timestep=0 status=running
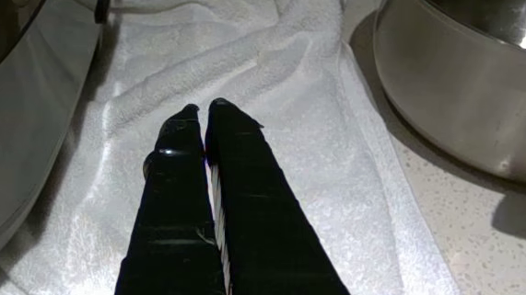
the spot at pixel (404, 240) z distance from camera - 39.1 cm.
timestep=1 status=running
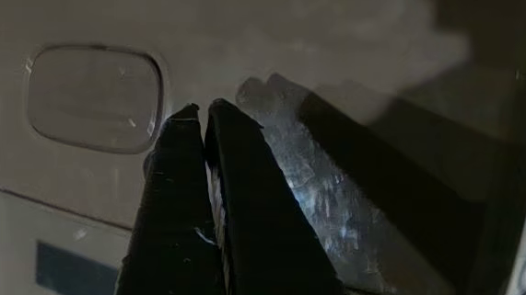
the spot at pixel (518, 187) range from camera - 12.8 cm.
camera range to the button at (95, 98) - 18.3 cm.
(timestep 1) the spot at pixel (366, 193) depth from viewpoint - 14.2 cm.
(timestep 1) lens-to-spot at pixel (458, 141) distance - 13.2 cm.
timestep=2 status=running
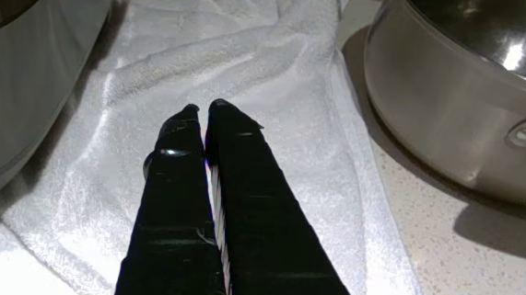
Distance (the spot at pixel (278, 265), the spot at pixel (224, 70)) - 41.4 cm.
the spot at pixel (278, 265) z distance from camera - 8.9 cm.
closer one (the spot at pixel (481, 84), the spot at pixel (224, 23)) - The spot at pixel (481, 84).
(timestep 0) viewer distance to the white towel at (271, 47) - 50.1 cm.
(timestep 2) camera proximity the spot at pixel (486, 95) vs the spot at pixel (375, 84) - The spot at pixel (486, 95).
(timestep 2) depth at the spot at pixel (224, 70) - 49.4 cm.
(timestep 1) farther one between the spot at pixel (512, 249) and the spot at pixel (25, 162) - The spot at pixel (25, 162).
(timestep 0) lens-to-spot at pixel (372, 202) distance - 40.4 cm.
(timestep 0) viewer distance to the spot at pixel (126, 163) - 39.8 cm.
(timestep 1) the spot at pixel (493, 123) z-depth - 12.9 cm.
